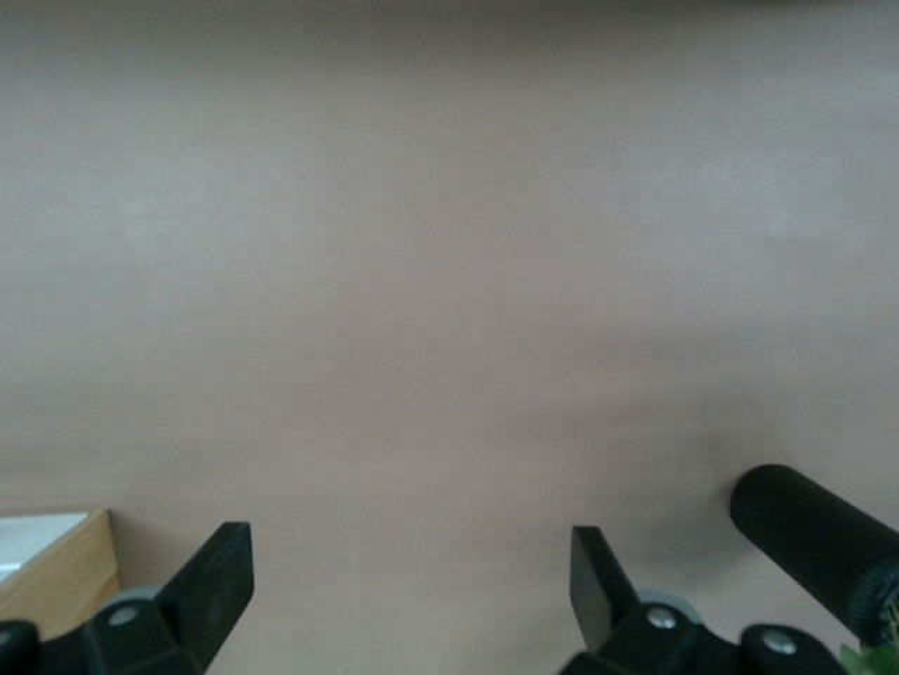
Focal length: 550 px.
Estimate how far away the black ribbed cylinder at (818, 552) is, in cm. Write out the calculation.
True size ≈ 9.1 cm
Edge pixels: (795, 579), (858, 509)
Size in the image = √((858 − 795)² + (579 − 509)²) = 94 px
Depth = focal length × true size / size in the image = 550 × 9.1 / 94 = 53.2 cm
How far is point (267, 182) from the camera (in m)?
0.548
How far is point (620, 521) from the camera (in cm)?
62.4
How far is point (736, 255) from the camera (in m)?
0.581
